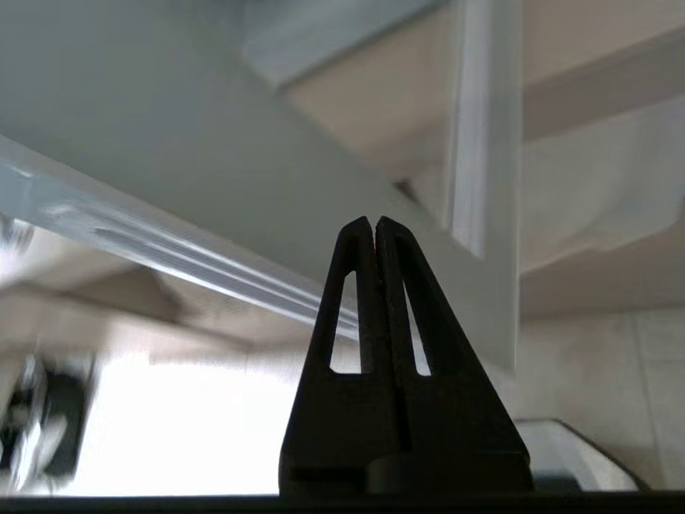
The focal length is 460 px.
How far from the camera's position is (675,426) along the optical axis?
0.97m

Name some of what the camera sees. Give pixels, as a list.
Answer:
- door (277, 179)

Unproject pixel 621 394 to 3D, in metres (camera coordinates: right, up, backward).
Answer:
(0.626, -0.308, -1.042)

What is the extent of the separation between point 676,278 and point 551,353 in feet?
1.21

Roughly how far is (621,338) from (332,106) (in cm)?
90.9

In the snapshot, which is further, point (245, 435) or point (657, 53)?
point (245, 435)

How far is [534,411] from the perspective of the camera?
1.14 meters

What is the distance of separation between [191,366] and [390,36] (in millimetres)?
1615

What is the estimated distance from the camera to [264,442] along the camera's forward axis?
1545 millimetres

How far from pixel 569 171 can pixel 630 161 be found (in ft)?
0.25

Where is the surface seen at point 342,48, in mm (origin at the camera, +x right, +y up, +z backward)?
(0, 248, -549)

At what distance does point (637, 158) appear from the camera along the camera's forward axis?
630mm

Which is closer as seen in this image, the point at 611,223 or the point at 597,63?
the point at 597,63

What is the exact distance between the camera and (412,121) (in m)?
0.48

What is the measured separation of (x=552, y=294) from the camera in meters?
0.96

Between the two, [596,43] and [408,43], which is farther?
[408,43]

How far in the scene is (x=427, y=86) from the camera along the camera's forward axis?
0.48m

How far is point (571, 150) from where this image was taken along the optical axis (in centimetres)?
64.6
